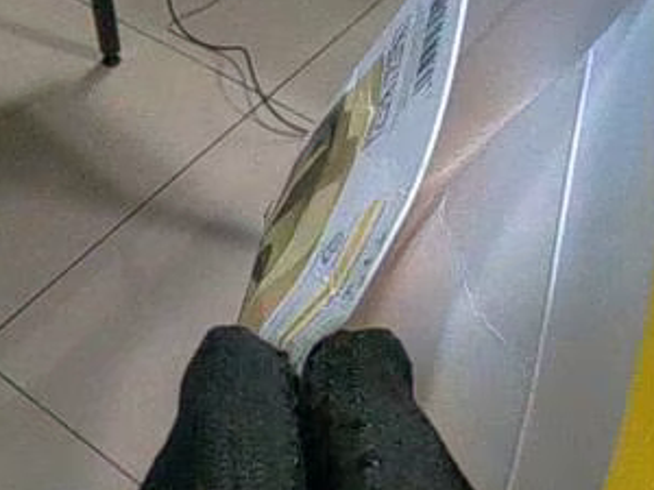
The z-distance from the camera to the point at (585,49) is 11.7 cm.
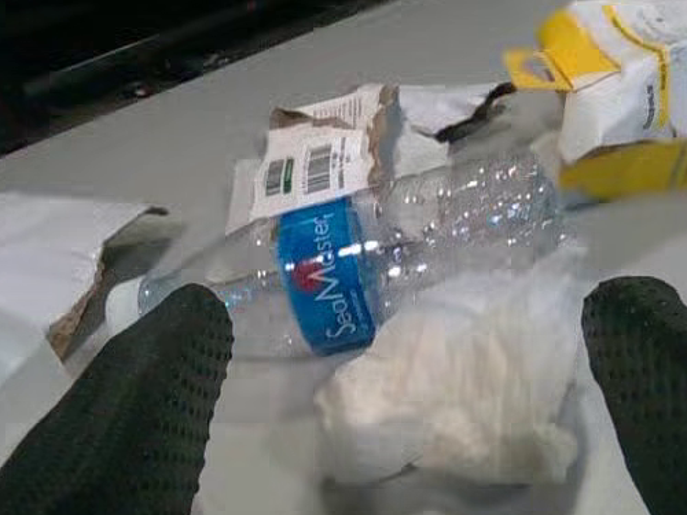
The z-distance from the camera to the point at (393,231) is 19.8 cm.
